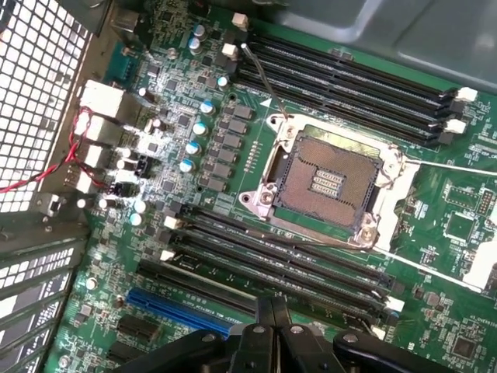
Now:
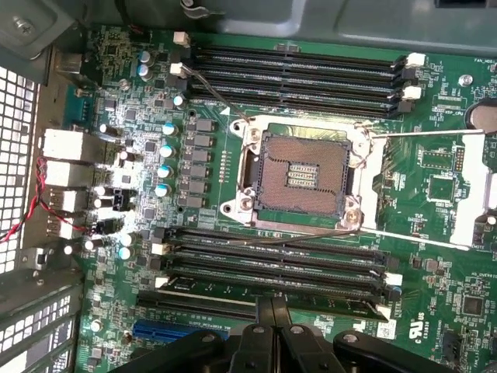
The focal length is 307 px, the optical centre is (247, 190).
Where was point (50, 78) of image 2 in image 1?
[103, 30]
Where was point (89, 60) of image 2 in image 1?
[144, 21]
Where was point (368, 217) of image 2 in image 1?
[383, 238]
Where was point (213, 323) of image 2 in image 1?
[207, 307]
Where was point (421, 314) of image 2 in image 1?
[411, 344]
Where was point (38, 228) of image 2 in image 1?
[58, 175]
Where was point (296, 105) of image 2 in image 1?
[337, 112]
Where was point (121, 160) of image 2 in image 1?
[152, 127]
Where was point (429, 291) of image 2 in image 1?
[425, 323]
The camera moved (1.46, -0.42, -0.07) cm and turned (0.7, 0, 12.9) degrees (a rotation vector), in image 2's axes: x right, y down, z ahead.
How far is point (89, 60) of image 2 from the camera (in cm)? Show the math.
Match in image 1: (144, 21)
Lens distortion: small
Without the rotation = (144, 21) rotated by (-0.7, 0, -12.9) degrees = (110, 53)
Parallax in x = 110 − 89 = 21 px
Pixels from centre = 110 − 247 = -137 px
Depth = (focal length × move right − pixels from centre × move ahead) / parallax = (307 × 1.46 − (-137) × (-0.07)) / 21 = (448.22 − 9.59) / 21 = 438.63 / 21 = 20.9 cm
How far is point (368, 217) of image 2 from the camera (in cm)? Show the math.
Match in image 1: (383, 238)
Lens distortion: small
Without the rotation = (383, 238) rotated by (-0.7, 0, -12.9) degrees = (391, 210)
Parallax in x = 391 − 368 = 23 px
Pixels from centre = 391 − 247 = 144 px
Depth = (focal length × move right − pixels from centre × move ahead) / parallax = (307 × 1.46 − 144 × (-0.07)) / 23 = (448.22 − (-10.08)) / 23 = 458.3 / 23 = 19.9 cm
